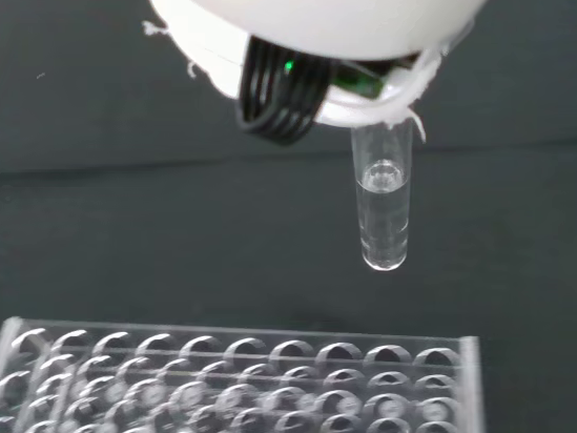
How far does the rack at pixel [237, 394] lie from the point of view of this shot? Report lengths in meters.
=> Roughly 0.386 meters.
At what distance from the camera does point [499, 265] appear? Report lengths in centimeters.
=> Depth: 41.3 centimeters.
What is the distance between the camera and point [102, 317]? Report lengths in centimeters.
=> Its depth is about 43.2 centimeters.
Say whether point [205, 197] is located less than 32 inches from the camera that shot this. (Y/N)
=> Y
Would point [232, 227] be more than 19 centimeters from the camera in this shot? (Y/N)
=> Y
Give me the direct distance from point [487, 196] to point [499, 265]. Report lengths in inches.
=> I get 2.2 inches.
